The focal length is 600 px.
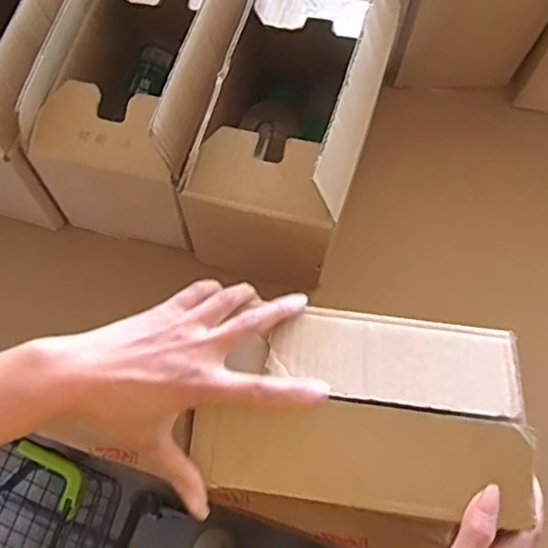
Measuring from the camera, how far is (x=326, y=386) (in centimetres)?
40.6

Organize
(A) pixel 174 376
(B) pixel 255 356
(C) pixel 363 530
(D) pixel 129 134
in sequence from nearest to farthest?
(A) pixel 174 376 < (B) pixel 255 356 < (D) pixel 129 134 < (C) pixel 363 530

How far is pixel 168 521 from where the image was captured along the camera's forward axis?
3.886 feet

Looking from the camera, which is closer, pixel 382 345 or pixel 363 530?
pixel 382 345

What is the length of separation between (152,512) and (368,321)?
0.892 metres

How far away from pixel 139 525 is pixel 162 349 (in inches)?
34.76

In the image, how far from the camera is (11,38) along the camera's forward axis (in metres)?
0.455

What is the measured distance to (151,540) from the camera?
1.138 meters

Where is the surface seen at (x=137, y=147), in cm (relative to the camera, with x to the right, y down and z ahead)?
(-11.4, -10.5, 49.1)

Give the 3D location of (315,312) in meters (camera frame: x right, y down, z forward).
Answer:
(0.029, 0.027, 0.443)

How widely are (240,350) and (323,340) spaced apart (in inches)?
2.33

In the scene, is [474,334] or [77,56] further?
[77,56]

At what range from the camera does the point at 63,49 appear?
1.678 feet

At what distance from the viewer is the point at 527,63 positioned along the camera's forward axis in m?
0.642

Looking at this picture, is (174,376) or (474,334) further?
(474,334)

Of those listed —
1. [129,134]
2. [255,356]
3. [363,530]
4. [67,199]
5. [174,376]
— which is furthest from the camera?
[67,199]

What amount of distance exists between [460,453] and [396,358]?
0.240 ft

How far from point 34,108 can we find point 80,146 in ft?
0.158

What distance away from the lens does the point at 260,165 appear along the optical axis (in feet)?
1.597

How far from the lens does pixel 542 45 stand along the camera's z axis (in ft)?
1.991

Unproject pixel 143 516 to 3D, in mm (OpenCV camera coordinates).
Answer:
(-253, 464, 1150)

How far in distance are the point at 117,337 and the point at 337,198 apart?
201 mm

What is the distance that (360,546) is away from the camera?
0.548 metres
